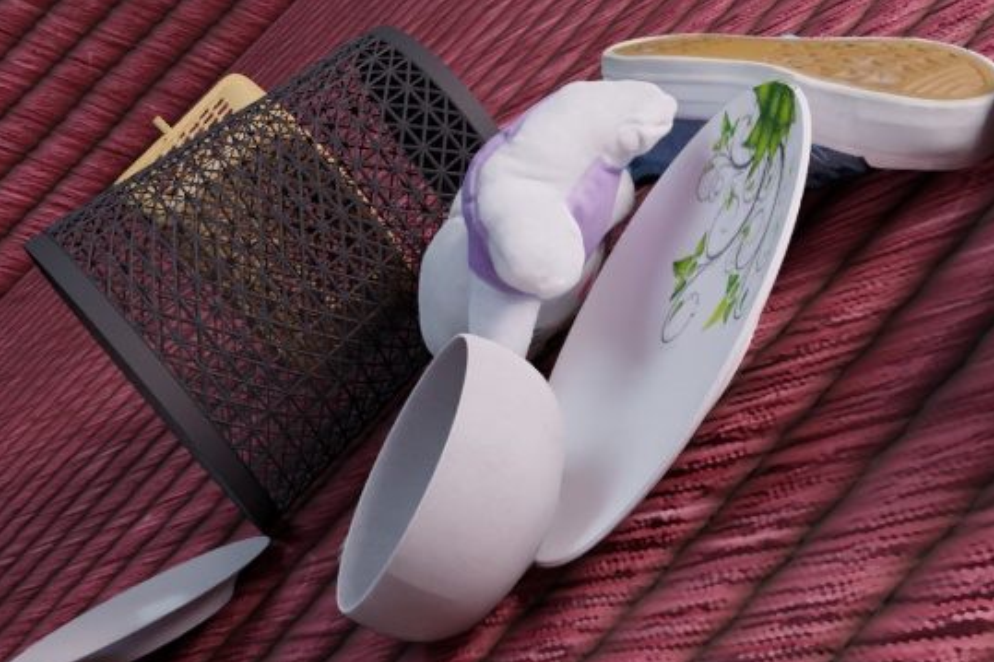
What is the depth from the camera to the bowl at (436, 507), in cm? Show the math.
Edges: (529, 362), (391, 637)
Actual size across the line of sight ≈ 13.3 cm
Size in the image = √((529 − 391)² + (637 − 362)²) = 308 px
Focal length ≈ 1690 px
Distance = focal length × actual size / size in the image = 1690 × 13.3 / 308 = 73.0 cm
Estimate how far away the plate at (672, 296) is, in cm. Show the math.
Edges: (788, 85), (543, 568)
Actual size across the line of sight ≈ 23.4 cm
Size in the image = √((788 − 543)² + (568 − 85)²) = 542 px
Distance = focal length × actual size / size in the image = 1690 × 23.4 / 542 = 73.0 cm
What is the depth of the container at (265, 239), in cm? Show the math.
Edges: (198, 143), (372, 322)
Actual size across the line of sight ≈ 17.4 cm
Size in the image = √((372 − 198)² + (322 − 143)²) = 250 px
Distance = focal length × actual size / size in the image = 1690 × 17.4 / 250 = 117.6 cm
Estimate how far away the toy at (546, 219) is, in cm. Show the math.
Edges: (574, 82), (434, 353)
Actual size across the line of sight ≈ 15.2 cm
Size in the image = √((574 − 434)² + (353 − 82)²) = 305 px
Distance = focal length × actual size / size in the image = 1690 × 15.2 / 305 = 84.2 cm
